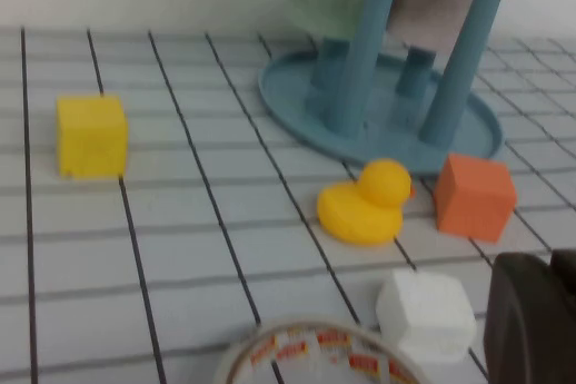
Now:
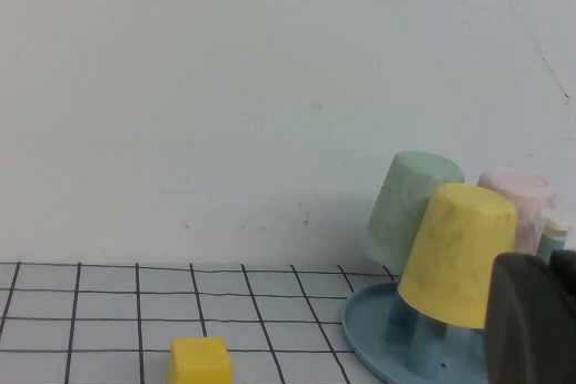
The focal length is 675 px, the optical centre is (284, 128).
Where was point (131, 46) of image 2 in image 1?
out of view
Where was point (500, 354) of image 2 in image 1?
on the gripper
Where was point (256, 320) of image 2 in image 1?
[163, 84]
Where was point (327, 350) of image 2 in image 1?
[241, 113]
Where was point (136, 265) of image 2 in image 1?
[21, 28]
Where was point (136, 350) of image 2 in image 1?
[20, 111]
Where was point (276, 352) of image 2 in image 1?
[184, 115]
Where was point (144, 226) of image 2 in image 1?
out of view
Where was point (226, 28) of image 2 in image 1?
out of view
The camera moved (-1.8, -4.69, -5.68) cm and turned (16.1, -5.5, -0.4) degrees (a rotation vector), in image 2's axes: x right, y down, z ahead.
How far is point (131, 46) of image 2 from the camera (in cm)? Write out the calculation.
Same point in image 1: out of view, so can't triangulate
Depth: about 54.3 cm
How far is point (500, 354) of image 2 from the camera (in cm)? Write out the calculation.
Same point in image 1: it moves with the camera, so can't triangulate
Depth: about 10.6 cm
